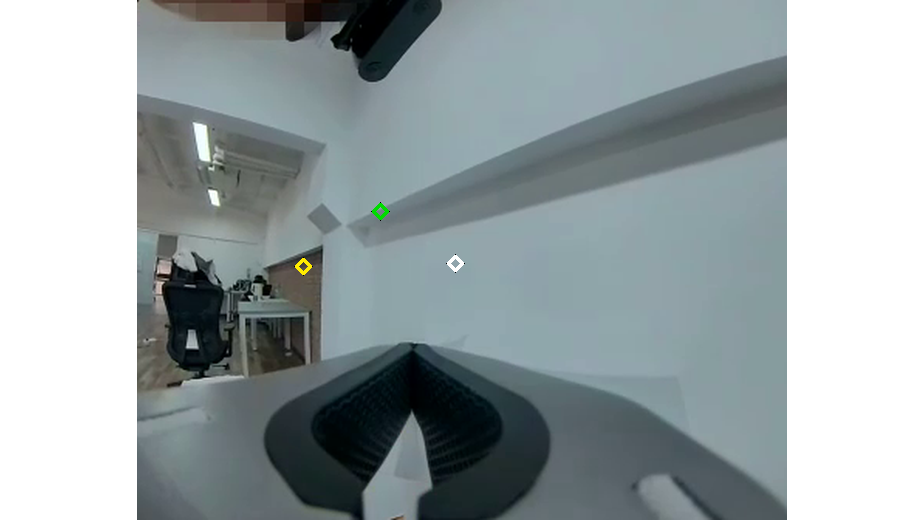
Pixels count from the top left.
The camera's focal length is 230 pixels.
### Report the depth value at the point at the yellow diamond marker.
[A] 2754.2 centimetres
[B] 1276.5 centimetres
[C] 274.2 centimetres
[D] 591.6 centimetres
C

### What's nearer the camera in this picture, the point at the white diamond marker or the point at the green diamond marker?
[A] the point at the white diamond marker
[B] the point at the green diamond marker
A

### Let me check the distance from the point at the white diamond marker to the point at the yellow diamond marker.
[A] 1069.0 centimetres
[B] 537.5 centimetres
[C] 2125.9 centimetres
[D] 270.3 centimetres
D

